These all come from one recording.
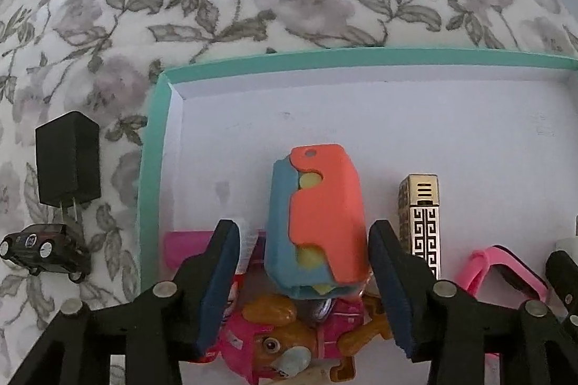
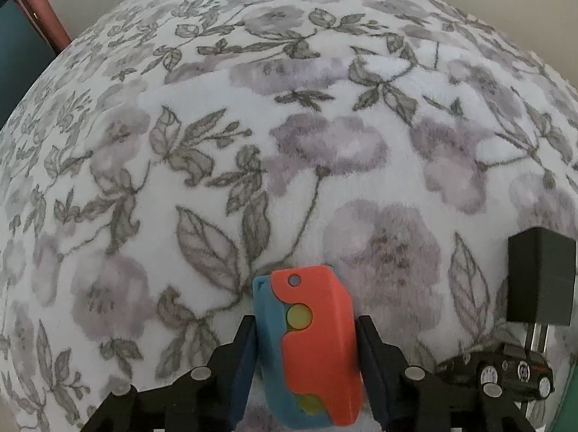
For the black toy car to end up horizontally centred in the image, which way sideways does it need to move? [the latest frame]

left

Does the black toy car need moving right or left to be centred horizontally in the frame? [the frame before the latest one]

right

